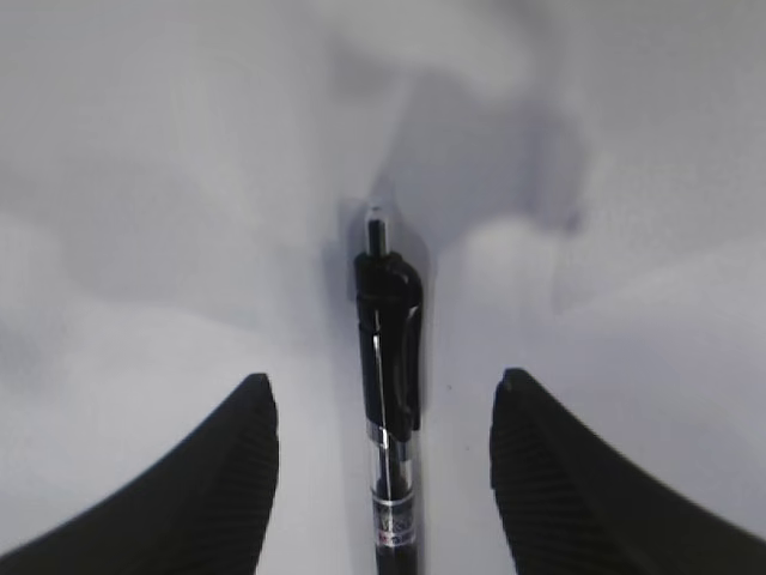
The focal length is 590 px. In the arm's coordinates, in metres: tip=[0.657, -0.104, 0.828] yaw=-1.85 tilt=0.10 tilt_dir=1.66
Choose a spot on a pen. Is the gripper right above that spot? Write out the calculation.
Pen: pixel (391, 397)
Spot straight below the gripper: (386, 334)
Error right in the image ≈ 0.001 m
Error up in the image ≈ -0.017 m
Image right, in the arm's axes = (cos(yaw), sin(yaw)) = (cos(-1.85), sin(-1.85)) = (-0.276, -0.961)
Image up, in the arm's axes = (-sin(yaw), cos(yaw)) = (0.961, -0.276)
Move = error right * image right + error up * image up = 0.001 * (-0.276, -0.961) + (-0.017) * (0.961, -0.276) = (-0.017, 0.004) m
Target = tip + move = (0.657, -0.104) + (-0.017, 0.004) = (0.640, -0.100) m
Length of the move = sqrt((-0.017)^2 + 0.004^2) = 0.017 m
Lined up (within 0.02 m)? 0.017 < 0.02, so yes
